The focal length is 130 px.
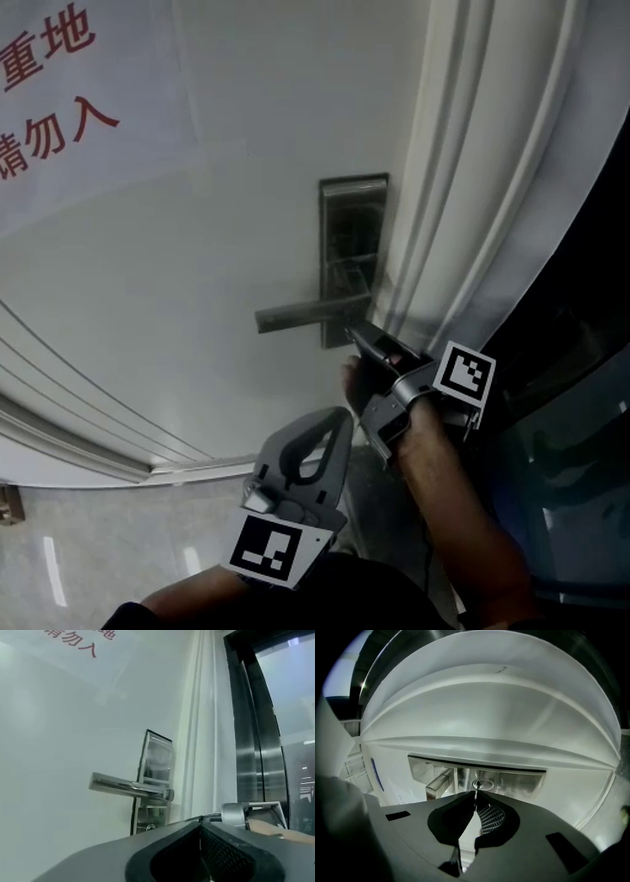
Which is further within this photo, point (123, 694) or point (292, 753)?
point (292, 753)

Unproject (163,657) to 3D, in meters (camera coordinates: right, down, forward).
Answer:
(0.004, -0.307, 0.360)

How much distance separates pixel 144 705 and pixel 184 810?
24.7 centimetres

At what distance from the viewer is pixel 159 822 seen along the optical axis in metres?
0.244

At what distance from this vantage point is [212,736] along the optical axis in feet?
1.130

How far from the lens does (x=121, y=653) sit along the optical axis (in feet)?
0.896

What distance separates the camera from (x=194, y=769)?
0.295m

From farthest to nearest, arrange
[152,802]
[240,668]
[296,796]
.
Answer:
[240,668] > [296,796] > [152,802]

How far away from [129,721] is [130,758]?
0.243 ft

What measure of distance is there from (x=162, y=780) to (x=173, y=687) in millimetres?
270

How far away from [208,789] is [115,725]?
0.814 feet

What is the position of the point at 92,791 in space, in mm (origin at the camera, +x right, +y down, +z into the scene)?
(-104, 54, 203)

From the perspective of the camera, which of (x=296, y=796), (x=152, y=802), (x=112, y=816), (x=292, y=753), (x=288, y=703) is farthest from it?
(x=288, y=703)

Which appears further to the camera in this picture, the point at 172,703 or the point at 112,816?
the point at 172,703

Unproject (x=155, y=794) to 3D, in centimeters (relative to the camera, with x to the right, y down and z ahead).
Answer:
(-0.4, 5.6, 19.0)

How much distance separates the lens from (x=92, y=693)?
0.747 ft

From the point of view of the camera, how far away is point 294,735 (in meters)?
0.364

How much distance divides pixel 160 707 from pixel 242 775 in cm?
39.8

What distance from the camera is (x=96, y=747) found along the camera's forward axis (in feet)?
0.720

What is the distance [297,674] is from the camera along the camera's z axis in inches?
15.45

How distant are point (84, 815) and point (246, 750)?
1.849 feet

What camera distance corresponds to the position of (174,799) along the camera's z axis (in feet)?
0.894
